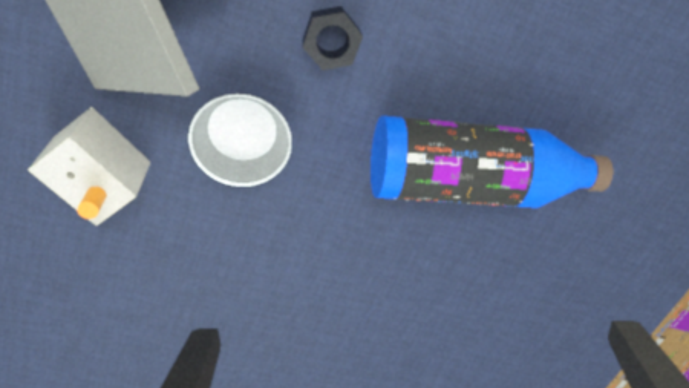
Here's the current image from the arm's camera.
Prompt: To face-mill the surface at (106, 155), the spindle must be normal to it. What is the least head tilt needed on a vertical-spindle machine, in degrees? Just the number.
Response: 90

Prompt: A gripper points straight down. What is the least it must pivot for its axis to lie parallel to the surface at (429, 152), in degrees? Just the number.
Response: 53

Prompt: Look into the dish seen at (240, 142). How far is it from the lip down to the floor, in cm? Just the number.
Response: 2.1

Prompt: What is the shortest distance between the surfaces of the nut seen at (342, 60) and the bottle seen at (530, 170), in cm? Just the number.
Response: 4.6

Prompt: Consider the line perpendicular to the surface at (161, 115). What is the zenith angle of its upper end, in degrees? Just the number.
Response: 0

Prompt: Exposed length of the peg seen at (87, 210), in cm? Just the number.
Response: 2.2

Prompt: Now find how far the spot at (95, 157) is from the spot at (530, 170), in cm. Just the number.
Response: 32.0

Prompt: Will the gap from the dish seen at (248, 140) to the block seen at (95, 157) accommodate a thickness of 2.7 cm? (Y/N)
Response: Y

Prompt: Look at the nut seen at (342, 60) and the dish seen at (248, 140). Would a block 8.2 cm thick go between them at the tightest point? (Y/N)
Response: N

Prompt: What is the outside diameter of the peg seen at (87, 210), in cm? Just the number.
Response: 1.4

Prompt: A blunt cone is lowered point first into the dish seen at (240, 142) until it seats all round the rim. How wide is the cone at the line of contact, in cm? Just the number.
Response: 7.3

